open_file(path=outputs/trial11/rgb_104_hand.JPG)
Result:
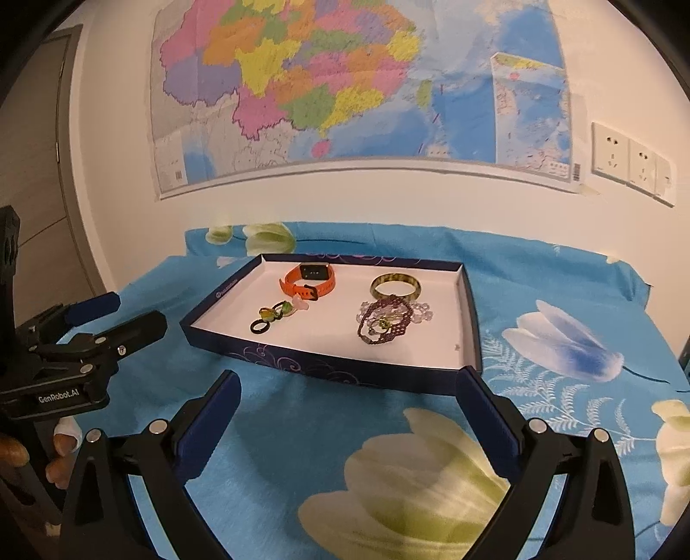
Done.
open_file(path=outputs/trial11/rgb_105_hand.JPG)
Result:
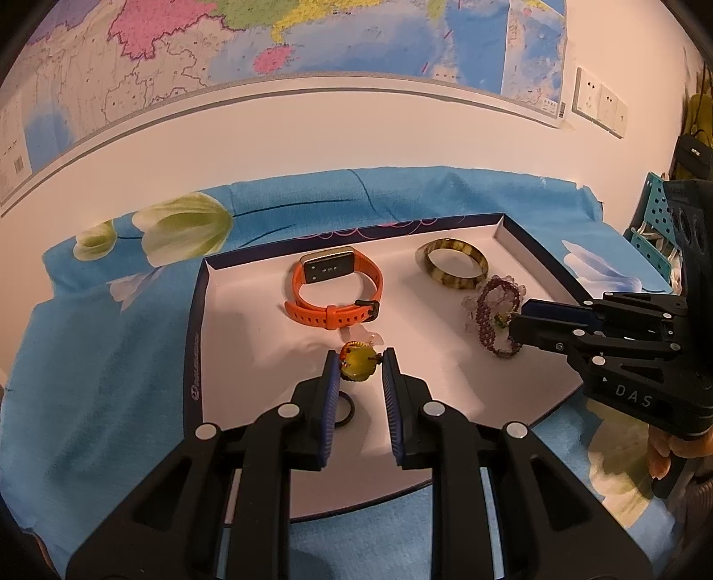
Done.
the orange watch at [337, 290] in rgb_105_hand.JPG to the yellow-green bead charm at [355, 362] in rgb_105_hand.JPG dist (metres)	0.093
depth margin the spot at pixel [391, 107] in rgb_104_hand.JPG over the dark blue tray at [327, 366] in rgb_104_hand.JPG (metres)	0.111
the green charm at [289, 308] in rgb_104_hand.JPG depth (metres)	0.296
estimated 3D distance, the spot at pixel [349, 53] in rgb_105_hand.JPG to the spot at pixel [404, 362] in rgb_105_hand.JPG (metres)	0.285
